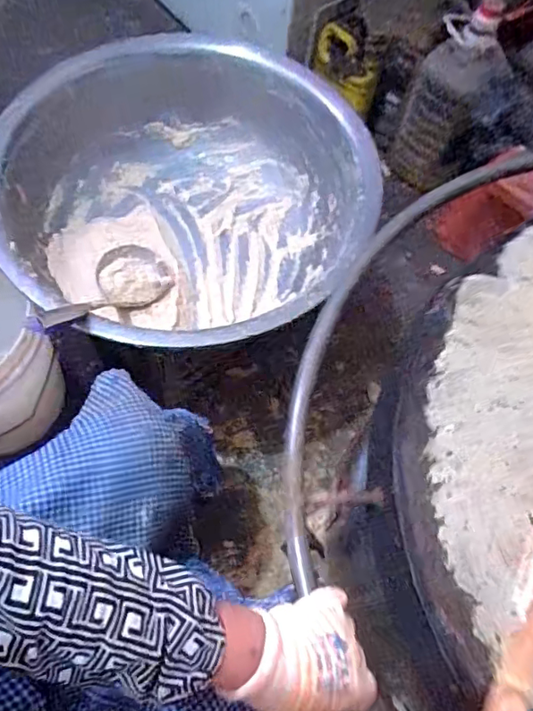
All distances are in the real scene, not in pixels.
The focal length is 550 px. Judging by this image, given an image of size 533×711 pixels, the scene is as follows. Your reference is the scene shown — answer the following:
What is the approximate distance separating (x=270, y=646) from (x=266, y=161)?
801 millimetres

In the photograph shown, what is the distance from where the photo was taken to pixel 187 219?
0.923 m

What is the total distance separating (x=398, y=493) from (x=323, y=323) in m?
0.186

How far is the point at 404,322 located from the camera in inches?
20.93

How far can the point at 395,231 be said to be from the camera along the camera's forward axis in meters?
0.615

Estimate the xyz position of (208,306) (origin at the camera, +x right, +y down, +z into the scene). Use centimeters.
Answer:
(-9.2, -6.6, 84.7)

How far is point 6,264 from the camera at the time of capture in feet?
2.232

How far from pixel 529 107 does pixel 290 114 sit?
0.486 metres

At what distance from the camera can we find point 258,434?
3.338 ft

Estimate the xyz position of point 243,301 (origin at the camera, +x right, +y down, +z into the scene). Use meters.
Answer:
(-0.040, -0.073, 0.863)

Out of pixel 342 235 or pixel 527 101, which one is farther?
pixel 527 101

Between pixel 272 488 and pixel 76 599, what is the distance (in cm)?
66.8

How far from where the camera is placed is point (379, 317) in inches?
21.14

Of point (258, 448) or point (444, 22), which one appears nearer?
point (258, 448)

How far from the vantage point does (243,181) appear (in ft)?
3.168

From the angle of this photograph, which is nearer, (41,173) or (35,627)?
(35,627)

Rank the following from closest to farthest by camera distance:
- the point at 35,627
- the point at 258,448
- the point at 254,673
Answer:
the point at 35,627, the point at 254,673, the point at 258,448

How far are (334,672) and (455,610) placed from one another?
10.7 centimetres

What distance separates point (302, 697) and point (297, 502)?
153mm

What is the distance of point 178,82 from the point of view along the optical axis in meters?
0.919

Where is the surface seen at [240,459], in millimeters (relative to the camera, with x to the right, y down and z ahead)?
(-52, 197, 984)

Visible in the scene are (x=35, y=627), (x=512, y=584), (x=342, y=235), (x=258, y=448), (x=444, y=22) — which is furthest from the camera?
(x=444, y=22)

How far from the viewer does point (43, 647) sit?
0.287m
